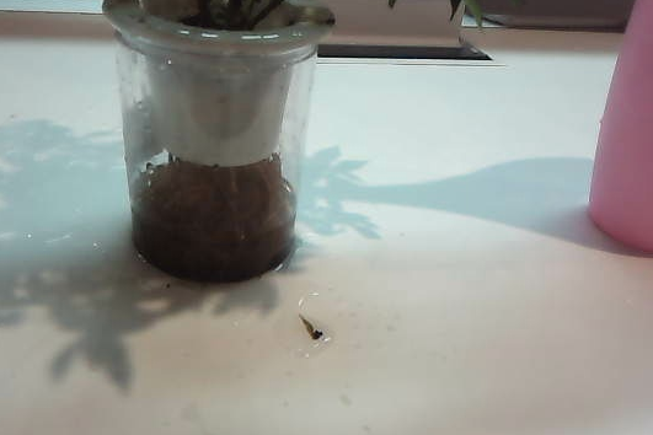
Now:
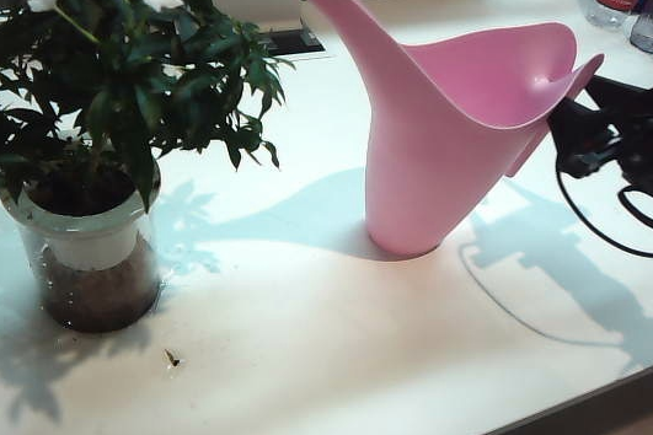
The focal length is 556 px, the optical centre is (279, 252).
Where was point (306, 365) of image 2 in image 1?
[533, 370]
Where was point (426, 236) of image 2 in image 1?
out of view
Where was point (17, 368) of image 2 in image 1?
[80, 308]
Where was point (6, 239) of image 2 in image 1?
[99, 173]
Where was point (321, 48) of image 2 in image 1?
[487, 58]
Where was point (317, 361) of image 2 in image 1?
[551, 368]
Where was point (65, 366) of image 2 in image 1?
[150, 317]
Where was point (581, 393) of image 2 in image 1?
out of view
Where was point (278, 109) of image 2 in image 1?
[442, 98]
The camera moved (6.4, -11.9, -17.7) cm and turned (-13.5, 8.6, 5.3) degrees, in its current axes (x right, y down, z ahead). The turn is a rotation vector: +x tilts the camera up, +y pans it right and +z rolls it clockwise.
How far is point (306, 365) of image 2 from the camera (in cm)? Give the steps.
Same point in image 1: (533, 370)
Lens distortion: small
With the camera's turn undone = (533, 370) rotated by (13.5, -8.6, -5.3) degrees = (438, 216)
Parallax in y = 216 - 365 = -149 px
Pixels from centre = 216 - 252 = -36 px
Depth = (focal length × move down - pixels from centre × move ahead) / parallax = (556 × (-11.9) - (-36) × (-17.7)) / (-149) = (-6616.4 - 637.2) / (-149) = -7253.6 / (-149) = 48.7 cm
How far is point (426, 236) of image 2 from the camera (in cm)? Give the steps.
Same point in image 1: out of view, so can't triangulate
Depth ≈ 54.6 cm
